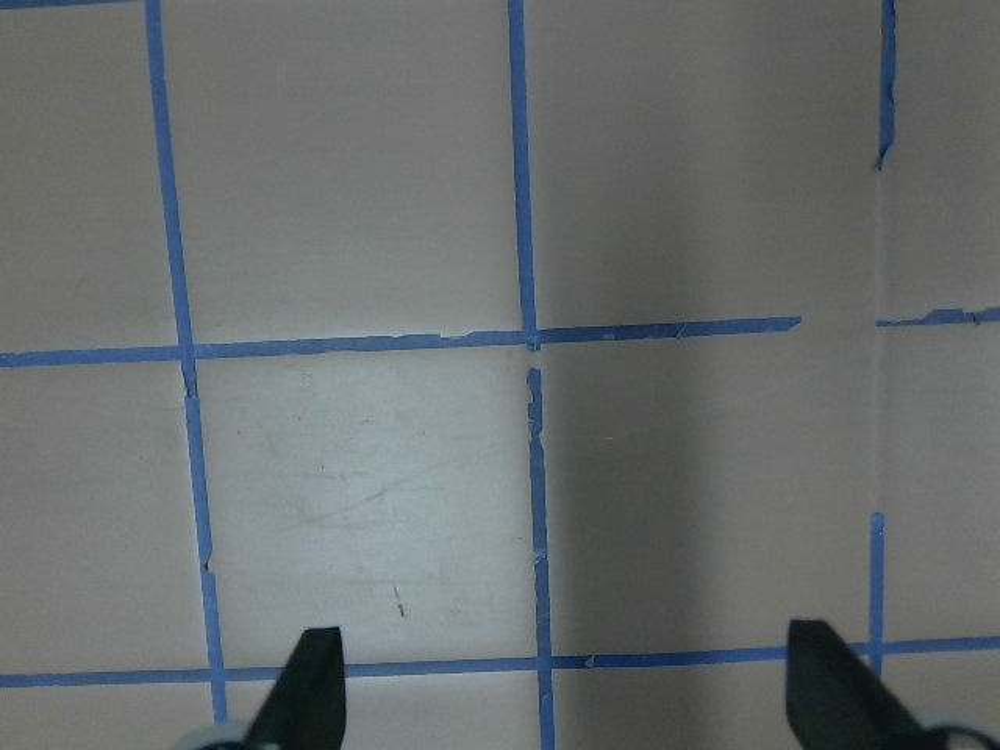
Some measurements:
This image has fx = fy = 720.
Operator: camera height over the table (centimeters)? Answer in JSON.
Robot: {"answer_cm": 49.9}
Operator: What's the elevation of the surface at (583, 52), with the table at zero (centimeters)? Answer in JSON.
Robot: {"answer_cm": 0.0}
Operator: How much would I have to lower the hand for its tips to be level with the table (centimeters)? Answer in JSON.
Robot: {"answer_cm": 34.7}
